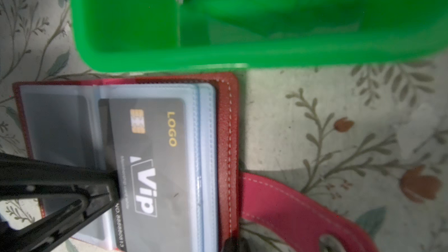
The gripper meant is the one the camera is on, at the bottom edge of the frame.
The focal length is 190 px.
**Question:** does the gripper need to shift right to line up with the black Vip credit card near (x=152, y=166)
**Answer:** No.

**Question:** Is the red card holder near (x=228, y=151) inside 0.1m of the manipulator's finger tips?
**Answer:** Yes.

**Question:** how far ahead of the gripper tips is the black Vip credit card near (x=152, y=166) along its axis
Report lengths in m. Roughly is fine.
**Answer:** Approximately 0.02m.

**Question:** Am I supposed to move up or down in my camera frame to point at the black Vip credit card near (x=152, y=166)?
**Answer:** Up.

